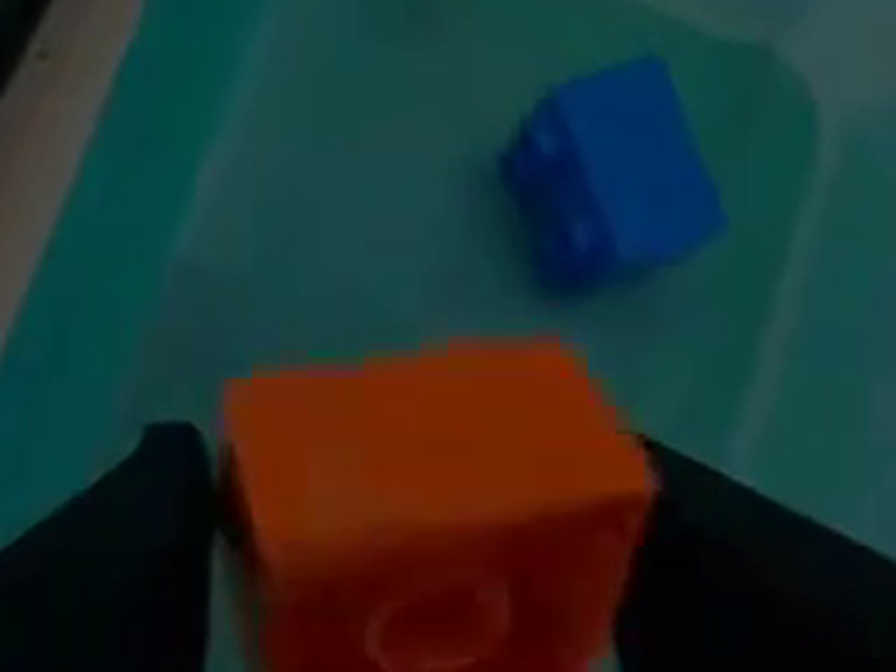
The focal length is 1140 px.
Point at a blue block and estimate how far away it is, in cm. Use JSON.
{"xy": [614, 176], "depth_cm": 17.9}
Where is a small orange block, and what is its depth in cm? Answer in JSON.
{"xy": [435, 540], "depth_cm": 8.3}
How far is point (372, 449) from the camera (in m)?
0.087
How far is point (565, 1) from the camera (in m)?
0.217
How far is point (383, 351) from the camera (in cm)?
20.5
